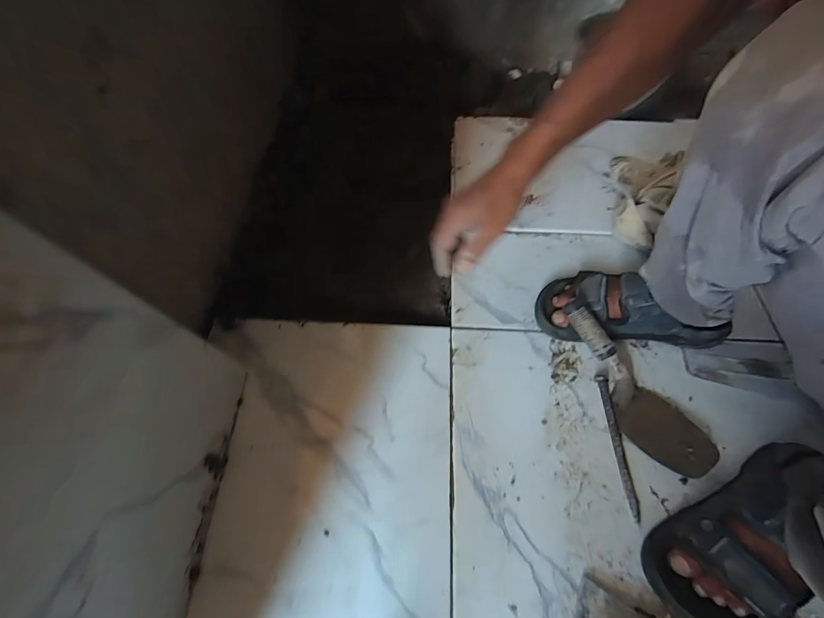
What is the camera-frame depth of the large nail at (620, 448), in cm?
46.5
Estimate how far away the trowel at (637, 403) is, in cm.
47.9
